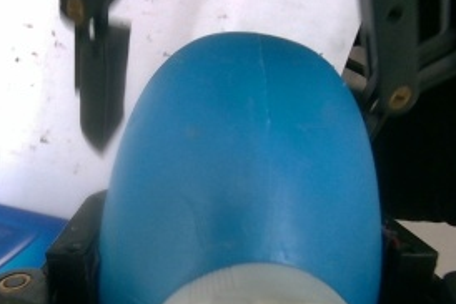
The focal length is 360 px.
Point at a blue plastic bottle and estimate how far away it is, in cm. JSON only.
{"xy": [243, 186], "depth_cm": 6.5}
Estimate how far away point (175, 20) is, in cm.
32.5
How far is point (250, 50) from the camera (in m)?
0.076
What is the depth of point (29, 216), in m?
0.357
